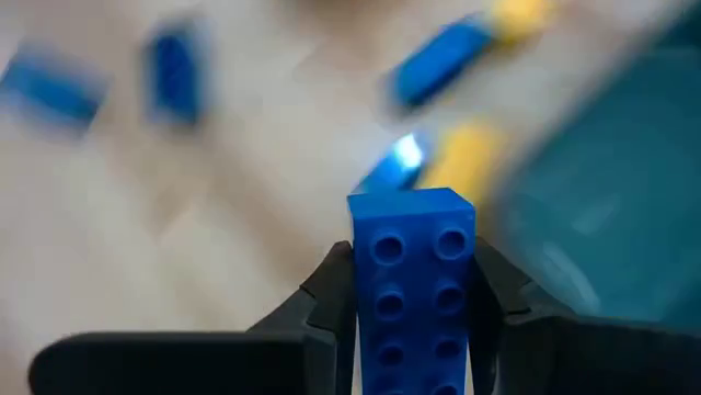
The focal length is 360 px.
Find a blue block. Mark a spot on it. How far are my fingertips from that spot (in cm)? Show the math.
Where the fingertips would meet: pixel (389, 260), depth ≈ 10.9 cm
Blue block: pixel (434, 65), depth ≈ 21.7 cm
Ahead = object depth - fingertip depth = 21.7 - 10.9 = 10.8 cm
Right of the fingertips ≈ 3.8 cm
Down from the fingertips ≈ -10.1 cm
Distance = √(ahead² + right² + down²) = √(10.8² + 3.8² + (-10.1)²) = 15.3 cm
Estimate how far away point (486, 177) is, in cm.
21.2
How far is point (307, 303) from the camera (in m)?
0.07
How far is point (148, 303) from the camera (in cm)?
25.3
